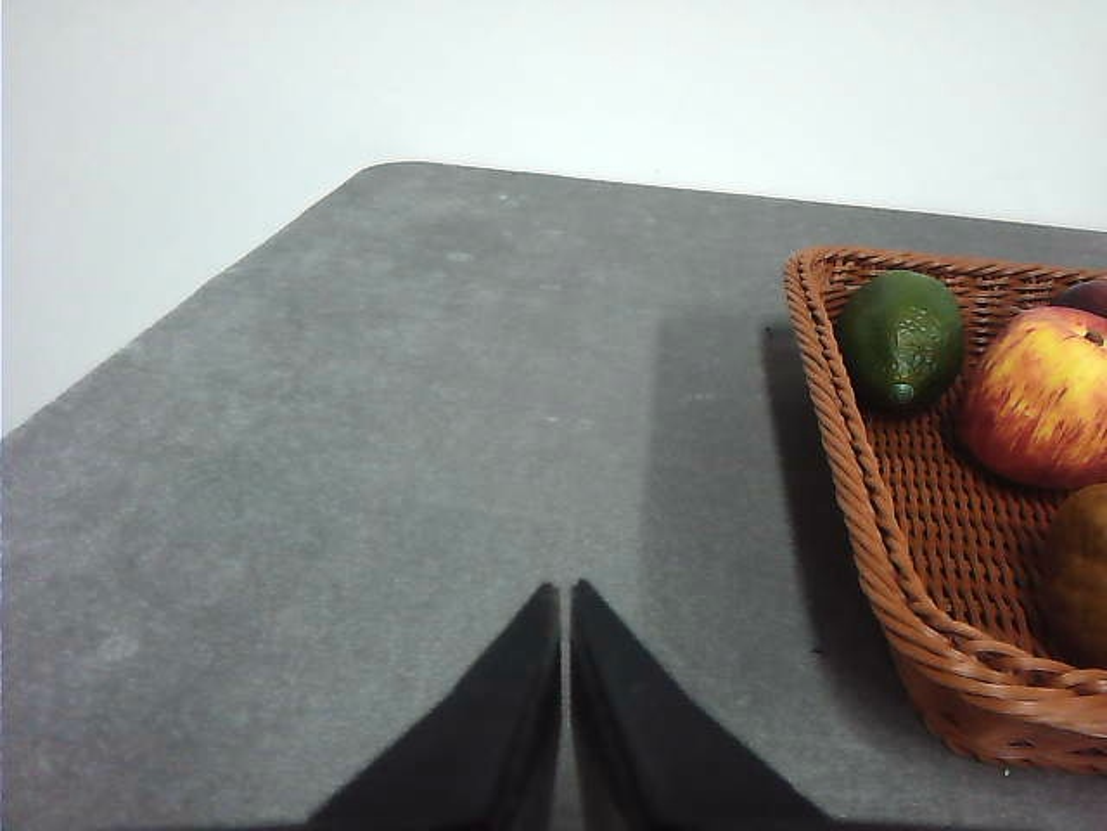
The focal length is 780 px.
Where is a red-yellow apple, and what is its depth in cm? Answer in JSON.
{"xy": [1031, 423], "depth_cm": 30.7}
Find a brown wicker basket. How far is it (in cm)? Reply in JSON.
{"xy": [943, 535], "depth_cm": 30.7}
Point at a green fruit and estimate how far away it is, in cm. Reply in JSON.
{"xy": [902, 338], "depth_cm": 35.5}
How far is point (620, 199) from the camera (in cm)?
66.5
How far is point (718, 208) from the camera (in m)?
0.663
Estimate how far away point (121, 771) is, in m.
0.214
